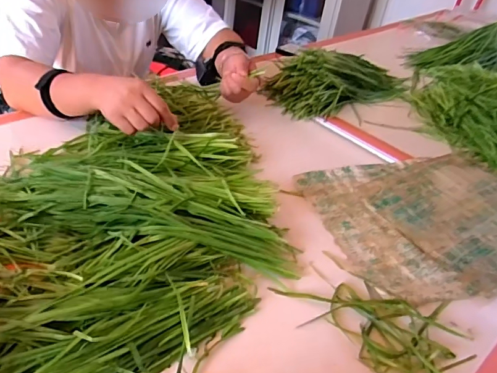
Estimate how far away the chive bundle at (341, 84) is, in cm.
86.2
